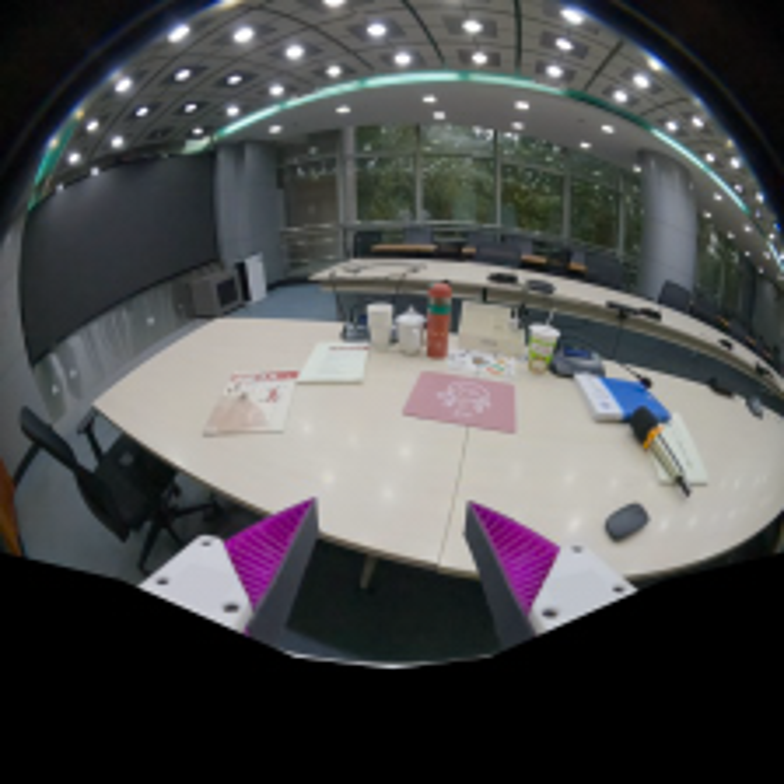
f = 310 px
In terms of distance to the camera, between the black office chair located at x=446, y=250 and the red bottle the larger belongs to the black office chair.
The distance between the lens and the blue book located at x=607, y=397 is 69.3 centimetres.
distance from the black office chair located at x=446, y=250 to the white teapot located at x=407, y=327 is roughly 228.2 centimetres
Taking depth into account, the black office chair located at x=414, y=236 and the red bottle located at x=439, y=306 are 401.2 centimetres apart.
